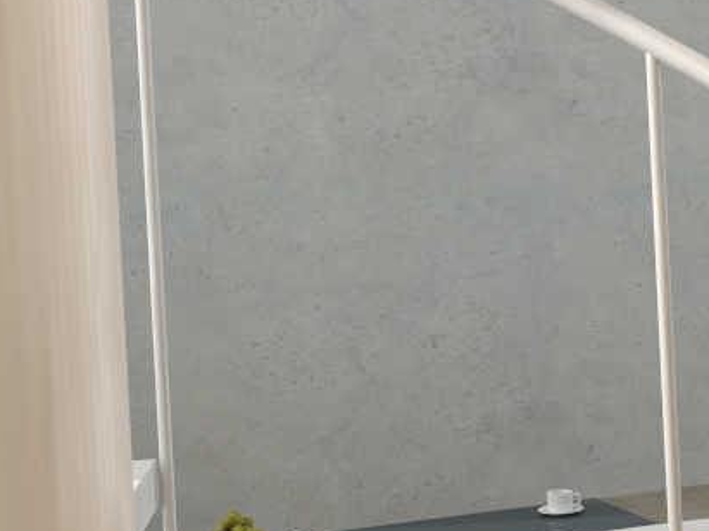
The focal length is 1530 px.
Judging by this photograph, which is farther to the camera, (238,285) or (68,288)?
(238,285)

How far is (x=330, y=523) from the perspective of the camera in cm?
630

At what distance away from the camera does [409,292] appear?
636cm

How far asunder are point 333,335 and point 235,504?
768 mm

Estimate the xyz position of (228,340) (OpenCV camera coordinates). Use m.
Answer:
(-0.49, 0.29, 6.18)

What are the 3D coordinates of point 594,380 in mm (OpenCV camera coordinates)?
(1037, 499, 6580)

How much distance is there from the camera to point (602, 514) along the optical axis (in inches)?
173

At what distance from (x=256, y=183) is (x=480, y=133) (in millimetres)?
970

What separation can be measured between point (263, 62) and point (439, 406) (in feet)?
5.19

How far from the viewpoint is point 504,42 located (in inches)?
254

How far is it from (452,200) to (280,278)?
79cm

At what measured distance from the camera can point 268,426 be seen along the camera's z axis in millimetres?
6224

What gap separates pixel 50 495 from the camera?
3.01 ft

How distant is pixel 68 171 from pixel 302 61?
535 centimetres

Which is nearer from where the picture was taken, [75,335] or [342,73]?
[75,335]

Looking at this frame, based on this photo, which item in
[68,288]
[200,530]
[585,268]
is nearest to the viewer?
[68,288]

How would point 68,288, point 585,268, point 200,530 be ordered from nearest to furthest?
point 68,288, point 200,530, point 585,268

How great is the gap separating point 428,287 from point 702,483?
1.57m

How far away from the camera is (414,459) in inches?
251

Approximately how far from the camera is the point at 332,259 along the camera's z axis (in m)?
6.27

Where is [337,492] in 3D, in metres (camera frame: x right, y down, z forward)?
(-0.06, 0.92, 6.30)

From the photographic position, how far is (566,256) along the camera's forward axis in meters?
6.54

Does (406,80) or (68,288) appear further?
(406,80)
